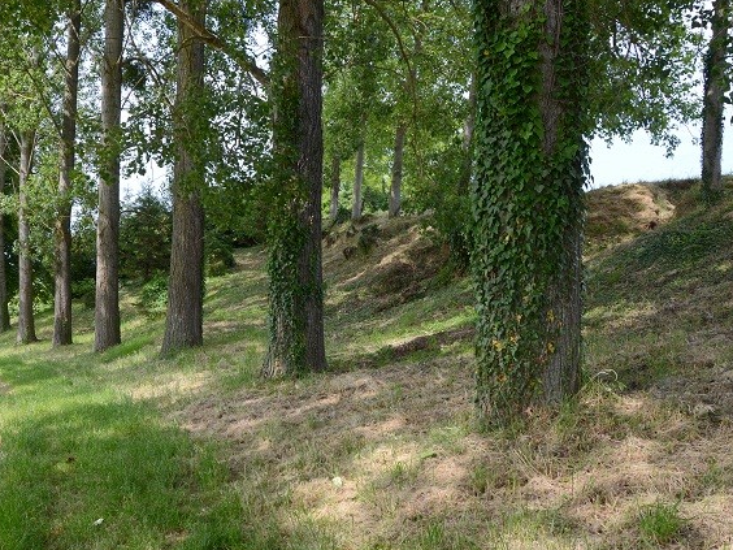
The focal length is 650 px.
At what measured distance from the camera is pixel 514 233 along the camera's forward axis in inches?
218

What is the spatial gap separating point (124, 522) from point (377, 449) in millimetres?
2182

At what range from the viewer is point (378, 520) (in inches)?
180

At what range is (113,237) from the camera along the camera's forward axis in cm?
1592

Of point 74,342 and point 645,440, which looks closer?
point 645,440

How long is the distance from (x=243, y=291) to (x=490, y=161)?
19648 millimetres

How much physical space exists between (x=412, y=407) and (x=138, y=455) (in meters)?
2.77

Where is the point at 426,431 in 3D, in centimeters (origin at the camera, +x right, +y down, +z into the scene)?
(54, 141, 597)

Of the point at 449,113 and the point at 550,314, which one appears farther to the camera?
the point at 449,113

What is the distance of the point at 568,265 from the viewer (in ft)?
18.3

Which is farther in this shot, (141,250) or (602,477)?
(141,250)

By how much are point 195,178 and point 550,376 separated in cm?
588

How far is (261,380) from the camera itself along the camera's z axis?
30.2ft

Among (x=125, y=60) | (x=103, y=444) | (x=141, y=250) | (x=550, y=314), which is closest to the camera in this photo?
(x=550, y=314)

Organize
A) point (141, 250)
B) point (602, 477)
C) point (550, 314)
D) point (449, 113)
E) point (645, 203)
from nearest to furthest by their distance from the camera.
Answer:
point (602, 477) → point (550, 314) → point (449, 113) → point (645, 203) → point (141, 250)

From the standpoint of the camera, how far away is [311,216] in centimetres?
934

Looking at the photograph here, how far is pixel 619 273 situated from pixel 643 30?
6.80 m

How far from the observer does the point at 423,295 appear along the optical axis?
17102 millimetres

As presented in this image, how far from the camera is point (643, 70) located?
622cm

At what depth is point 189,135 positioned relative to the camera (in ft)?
30.4

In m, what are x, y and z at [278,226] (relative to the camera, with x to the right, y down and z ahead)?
(-1.24, -0.68, 9.16)

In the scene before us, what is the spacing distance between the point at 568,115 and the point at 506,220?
99cm

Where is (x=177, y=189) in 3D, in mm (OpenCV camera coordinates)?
(-3554, -1612, 12031)
